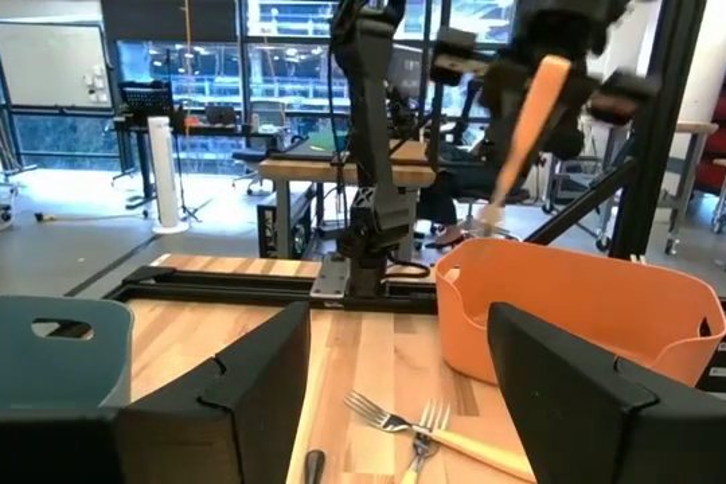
To center on the orange handle near [511, 463], the arm must translate right.
Depth-wise, along the approach, the orange handle near [511, 463] lies in front of the fingers by 188 millimeters.
